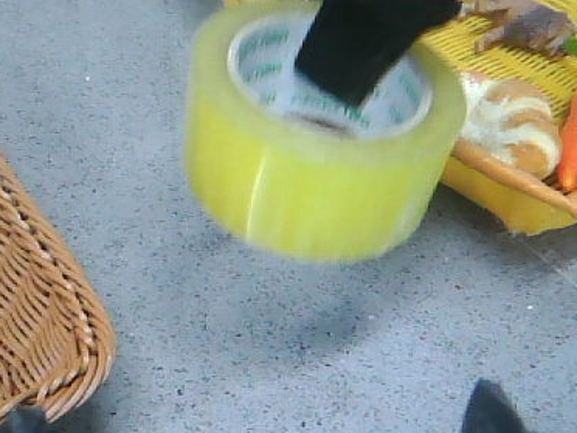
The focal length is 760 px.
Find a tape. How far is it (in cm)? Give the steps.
Pixel: (314, 177)
Edges: (189, 82), (434, 187)
Size in the image = sqrt((434 - 189)^2 + (187 - 82)^2) = 267 px
Actual size: about 10.1 cm
Depth = focal length * actual size / size in the image = 760 * 10.1 / 267 = 28.7 cm
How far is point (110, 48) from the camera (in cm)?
58.1
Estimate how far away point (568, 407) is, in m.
0.38
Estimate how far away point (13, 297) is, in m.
0.35
